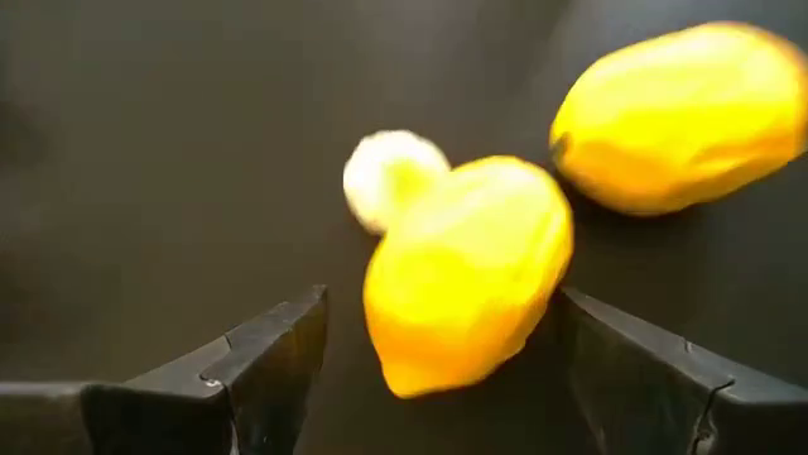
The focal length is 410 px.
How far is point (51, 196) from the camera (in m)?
0.161
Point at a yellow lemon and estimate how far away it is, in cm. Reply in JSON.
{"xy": [470, 259], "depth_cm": 9.4}
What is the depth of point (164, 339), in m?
0.139
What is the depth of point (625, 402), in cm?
7.8
